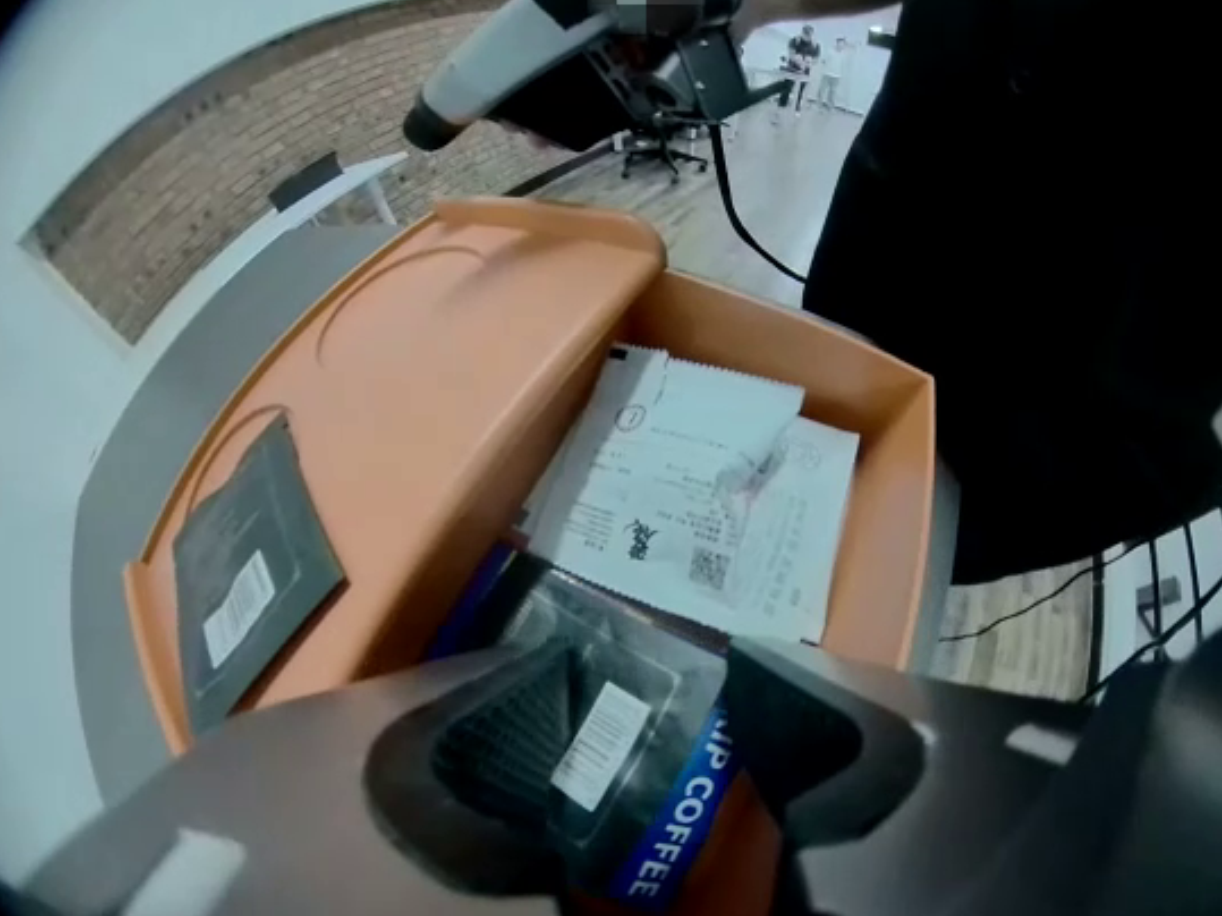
In this image, is the white printed packet narrower than 10in? Reply YES or NO.
YES
Estimate how far from the lens the white printed packet is.
about 4.4in
